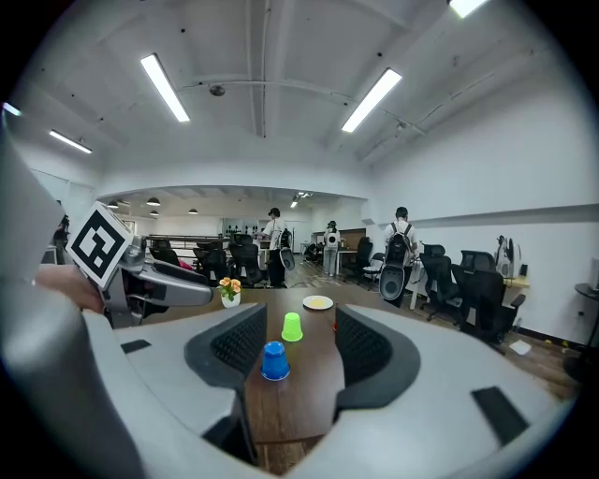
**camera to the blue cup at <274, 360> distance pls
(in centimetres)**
I'd say 26.0 cm.

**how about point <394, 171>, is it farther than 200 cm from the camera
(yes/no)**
yes

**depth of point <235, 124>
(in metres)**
Roughly 2.388 m.

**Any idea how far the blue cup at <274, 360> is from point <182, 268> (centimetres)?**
Close to 27.7 cm.

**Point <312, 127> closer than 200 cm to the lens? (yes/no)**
no

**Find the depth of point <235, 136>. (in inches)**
Looks like 102.5 in.

